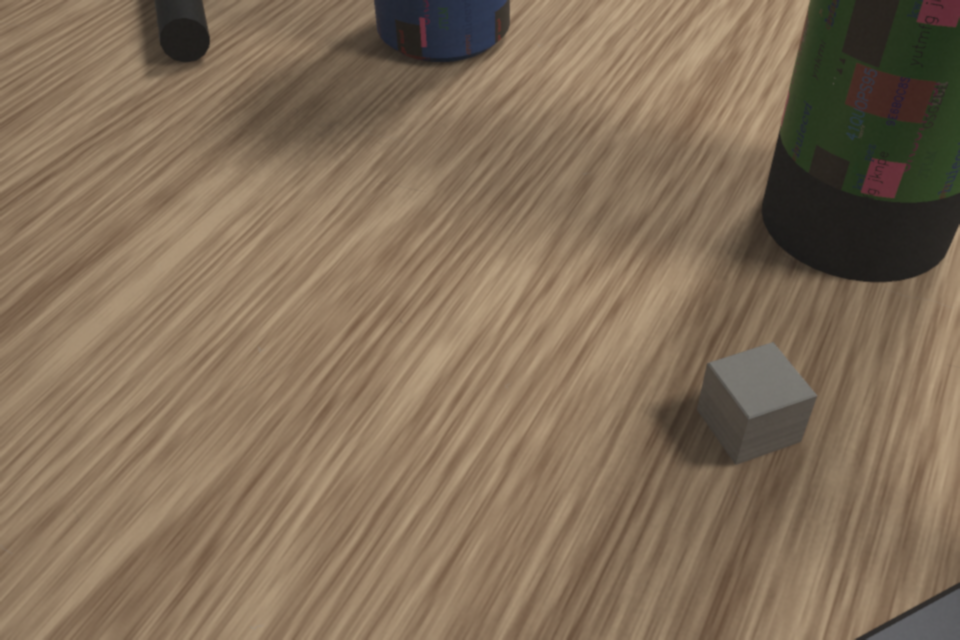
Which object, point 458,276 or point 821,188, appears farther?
point 458,276

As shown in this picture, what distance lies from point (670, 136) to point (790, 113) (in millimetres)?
88

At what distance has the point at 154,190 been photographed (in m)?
0.430

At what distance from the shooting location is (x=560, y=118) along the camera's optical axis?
46.1 cm

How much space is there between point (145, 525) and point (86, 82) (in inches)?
10.95

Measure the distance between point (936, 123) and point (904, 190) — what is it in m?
0.029

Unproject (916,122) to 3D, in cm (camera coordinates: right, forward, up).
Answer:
(14.7, 32.6, 6.6)

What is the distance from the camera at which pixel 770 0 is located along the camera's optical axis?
535 mm

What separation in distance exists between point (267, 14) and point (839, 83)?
0.329m

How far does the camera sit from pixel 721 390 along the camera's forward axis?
1.030ft

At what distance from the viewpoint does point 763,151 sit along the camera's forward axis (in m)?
0.439

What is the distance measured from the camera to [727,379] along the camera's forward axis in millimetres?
313

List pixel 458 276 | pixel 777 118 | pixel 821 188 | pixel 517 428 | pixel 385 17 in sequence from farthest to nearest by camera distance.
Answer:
pixel 385 17, pixel 777 118, pixel 458 276, pixel 821 188, pixel 517 428

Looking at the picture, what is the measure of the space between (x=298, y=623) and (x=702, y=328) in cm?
18.0

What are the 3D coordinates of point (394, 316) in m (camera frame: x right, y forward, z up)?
(-0.033, 0.372, 0.001)

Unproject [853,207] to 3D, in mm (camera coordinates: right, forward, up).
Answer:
(138, 357, 41)

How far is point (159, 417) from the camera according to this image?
0.340 metres

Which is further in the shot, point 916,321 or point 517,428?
point 916,321

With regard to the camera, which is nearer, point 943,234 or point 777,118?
point 943,234

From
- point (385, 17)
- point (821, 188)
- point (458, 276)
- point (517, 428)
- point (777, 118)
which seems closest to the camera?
point (517, 428)

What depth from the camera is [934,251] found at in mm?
373

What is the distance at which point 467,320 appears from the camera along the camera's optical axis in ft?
1.211

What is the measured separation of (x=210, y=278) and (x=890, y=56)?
0.262 m
